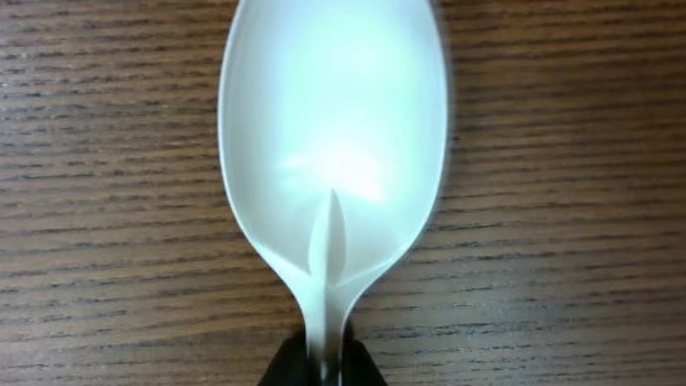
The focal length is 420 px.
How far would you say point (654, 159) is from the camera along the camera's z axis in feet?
0.304

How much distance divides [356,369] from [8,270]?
0.074 meters

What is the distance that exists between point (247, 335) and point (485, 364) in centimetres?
5.9

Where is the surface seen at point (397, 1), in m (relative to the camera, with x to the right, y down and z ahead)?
(0.009, -0.033, 0.074)

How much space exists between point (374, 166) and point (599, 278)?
6.2 cm

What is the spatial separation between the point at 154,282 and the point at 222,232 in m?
0.019

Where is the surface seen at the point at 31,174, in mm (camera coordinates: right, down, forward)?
(-60, -4, 78)

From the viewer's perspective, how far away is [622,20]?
84mm

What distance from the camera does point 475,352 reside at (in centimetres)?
10.3

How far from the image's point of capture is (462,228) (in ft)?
0.303

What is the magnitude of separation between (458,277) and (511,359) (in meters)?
0.028

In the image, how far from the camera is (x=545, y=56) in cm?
8.4

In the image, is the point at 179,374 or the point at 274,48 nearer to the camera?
the point at 274,48

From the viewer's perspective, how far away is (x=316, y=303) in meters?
0.089

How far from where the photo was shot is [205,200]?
0.084 metres

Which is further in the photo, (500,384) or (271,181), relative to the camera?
(500,384)

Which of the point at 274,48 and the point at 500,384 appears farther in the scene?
the point at 500,384

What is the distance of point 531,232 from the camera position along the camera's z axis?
0.095 metres

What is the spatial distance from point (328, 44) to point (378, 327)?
6.3cm

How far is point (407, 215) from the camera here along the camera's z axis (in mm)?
86

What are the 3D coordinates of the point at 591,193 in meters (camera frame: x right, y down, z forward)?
(0.054, 0.000, 0.094)
